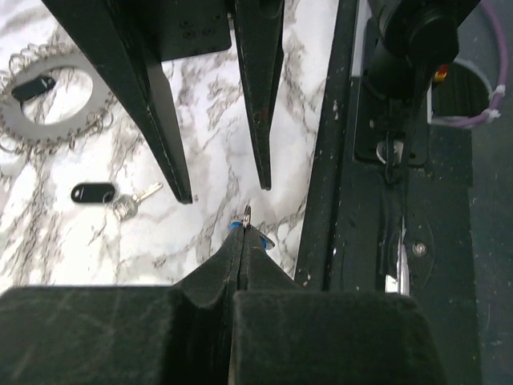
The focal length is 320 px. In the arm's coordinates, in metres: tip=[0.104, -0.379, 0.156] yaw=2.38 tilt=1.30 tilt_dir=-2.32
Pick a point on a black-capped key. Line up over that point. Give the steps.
Black-capped key: at (84, 192)
Spot straight below the gripper: (259, 283)
Gap right in the picture ≈ -0.176 m
Gap up in the picture ≈ 0.090 m
Picture right, in the arm's axes = (cos(yaw), sin(yaw)) = (cos(2.38), sin(2.38)) = (-0.724, 0.690)
Picture up, in the arm's axes = (-sin(yaw), cos(yaw)) = (-0.690, -0.724)
Move = gap right × picture right + gap up × picture up = -0.176 × (-0.724, 0.690) + 0.090 × (-0.690, -0.724) = (0.065, -0.187) m
Target = tip + move = (0.104, -0.379) + (0.065, -0.187) = (0.169, -0.566) m
Length of the move = √(0.065² + (-0.187)²) = 0.198 m
Lined up already (within 0.02 m)? 0.198 ≥ 0.02, so no
